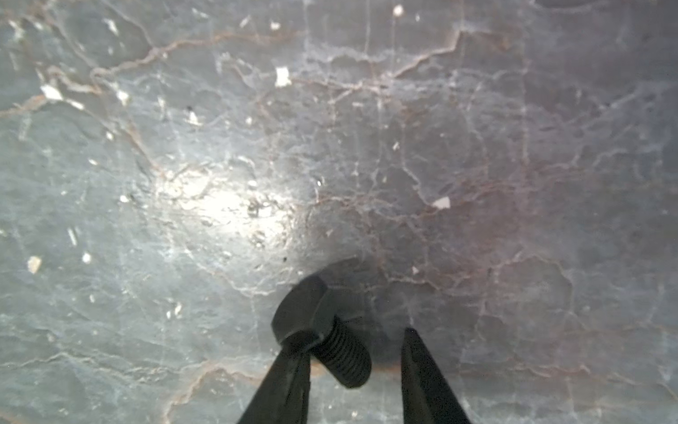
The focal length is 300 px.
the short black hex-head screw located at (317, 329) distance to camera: 0.087 m
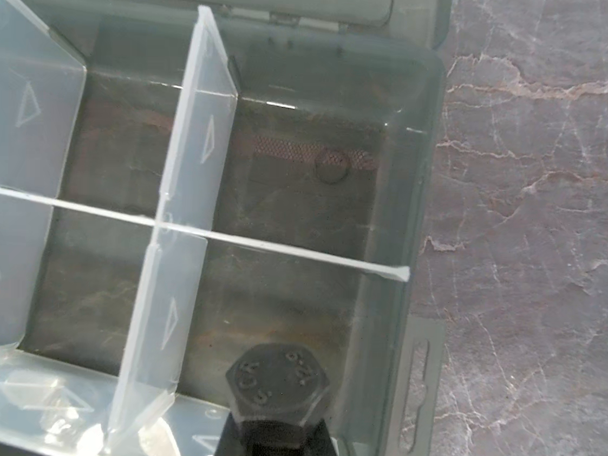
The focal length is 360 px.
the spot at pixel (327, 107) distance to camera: 0.158 m
